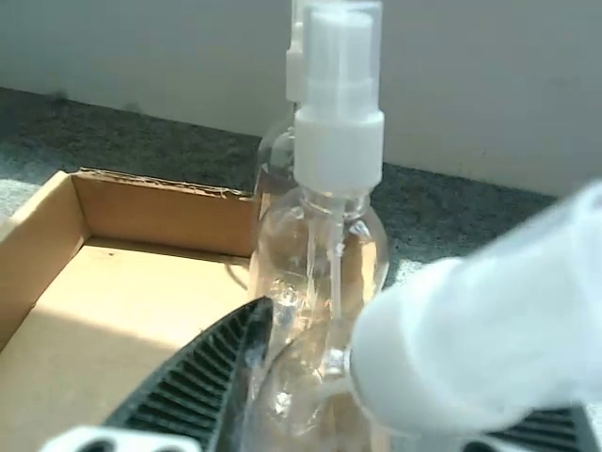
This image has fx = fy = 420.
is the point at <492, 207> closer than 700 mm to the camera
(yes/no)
yes
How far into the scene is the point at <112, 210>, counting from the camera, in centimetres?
around 22.2 cm
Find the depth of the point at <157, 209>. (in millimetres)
around 224 mm
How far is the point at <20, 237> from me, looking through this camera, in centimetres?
around 17.6 cm
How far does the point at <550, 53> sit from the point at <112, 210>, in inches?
around 11.4 in
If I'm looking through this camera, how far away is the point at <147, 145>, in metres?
around 0.315 m
